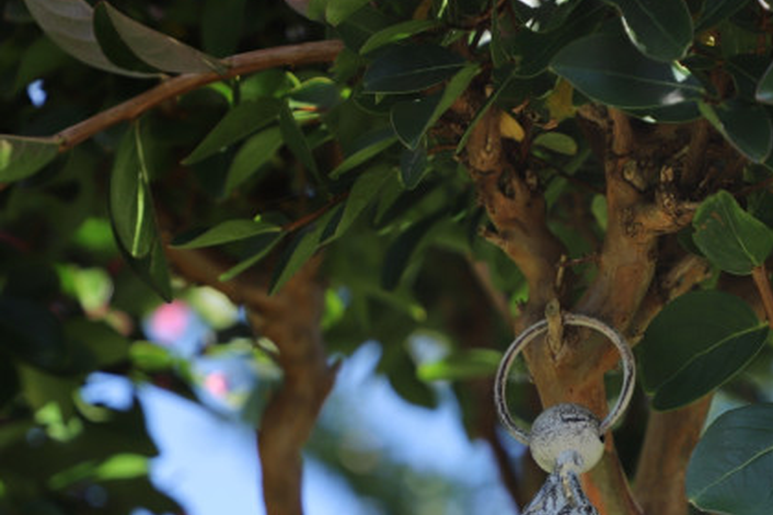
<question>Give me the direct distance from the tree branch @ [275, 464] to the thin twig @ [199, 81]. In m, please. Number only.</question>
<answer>0.316</answer>
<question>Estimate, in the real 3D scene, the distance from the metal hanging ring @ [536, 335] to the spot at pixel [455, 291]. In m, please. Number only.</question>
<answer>0.474</answer>
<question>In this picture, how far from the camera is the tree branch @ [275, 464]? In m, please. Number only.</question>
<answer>0.983</answer>
